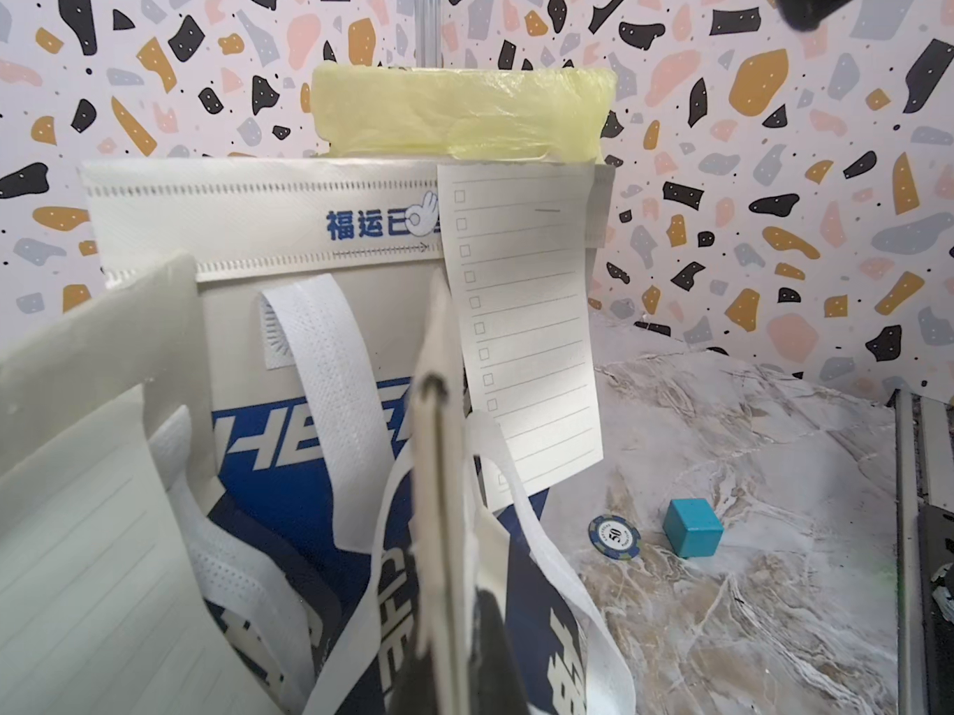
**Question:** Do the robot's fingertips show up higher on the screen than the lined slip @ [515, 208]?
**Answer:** No.

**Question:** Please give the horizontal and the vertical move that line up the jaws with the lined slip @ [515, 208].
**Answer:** Right: 0.02 m, up: 0.05 m.

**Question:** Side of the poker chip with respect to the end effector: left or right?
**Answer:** Right.

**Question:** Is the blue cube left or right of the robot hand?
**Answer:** Right.

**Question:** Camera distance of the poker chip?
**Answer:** ~0.37 m.

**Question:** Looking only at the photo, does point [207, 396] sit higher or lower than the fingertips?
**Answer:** Higher.

